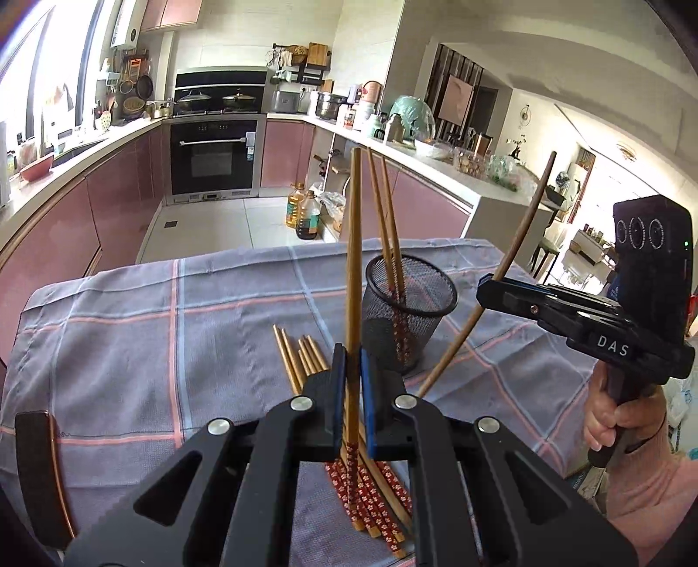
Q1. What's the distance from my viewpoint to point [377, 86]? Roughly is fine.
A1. about 1.4 meters

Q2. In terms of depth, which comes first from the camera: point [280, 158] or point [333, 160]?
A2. point [333, 160]

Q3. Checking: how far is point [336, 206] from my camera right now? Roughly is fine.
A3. about 1.7 meters

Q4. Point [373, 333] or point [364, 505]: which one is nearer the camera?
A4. point [364, 505]

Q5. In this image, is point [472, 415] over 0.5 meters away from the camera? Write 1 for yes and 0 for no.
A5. 0

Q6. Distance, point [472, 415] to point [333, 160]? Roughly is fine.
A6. about 1.8 meters

